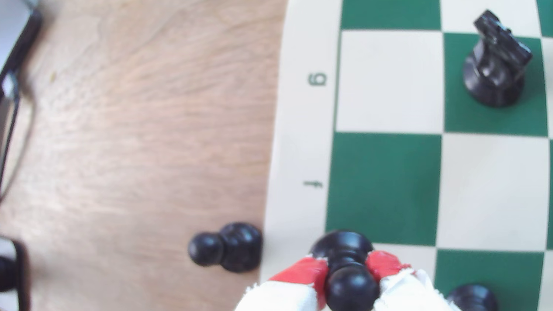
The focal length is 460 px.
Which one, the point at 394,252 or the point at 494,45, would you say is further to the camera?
the point at 394,252

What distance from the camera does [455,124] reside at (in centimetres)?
14.1

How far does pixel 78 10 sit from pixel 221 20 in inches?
4.26

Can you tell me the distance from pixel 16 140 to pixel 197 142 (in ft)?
0.462

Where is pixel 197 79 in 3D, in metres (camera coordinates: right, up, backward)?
(-0.033, 0.031, -0.182)

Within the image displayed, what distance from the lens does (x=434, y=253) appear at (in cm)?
13.6

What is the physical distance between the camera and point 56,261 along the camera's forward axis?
0.199 metres

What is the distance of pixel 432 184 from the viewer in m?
0.140

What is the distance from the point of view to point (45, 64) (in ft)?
0.755

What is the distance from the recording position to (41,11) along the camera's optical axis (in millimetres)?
247

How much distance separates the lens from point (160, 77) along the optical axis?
0.190 metres

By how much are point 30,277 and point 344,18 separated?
208 millimetres

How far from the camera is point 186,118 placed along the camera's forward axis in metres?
0.180

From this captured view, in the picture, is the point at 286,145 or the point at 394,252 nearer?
the point at 394,252

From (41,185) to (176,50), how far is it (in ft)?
0.347

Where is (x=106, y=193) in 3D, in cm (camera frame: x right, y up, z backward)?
(-7.8, -1.6, -19.1)

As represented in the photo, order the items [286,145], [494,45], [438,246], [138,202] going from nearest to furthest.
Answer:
1. [494,45]
2. [438,246]
3. [286,145]
4. [138,202]

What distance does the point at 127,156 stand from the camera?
0.189 m

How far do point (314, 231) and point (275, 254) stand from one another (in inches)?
0.66

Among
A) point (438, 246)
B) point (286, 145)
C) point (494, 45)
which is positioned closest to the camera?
point (494, 45)

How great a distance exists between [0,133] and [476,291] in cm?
27.9

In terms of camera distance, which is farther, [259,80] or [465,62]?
[259,80]

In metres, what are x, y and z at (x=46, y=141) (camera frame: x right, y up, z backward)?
(-0.127, 0.009, -0.215)
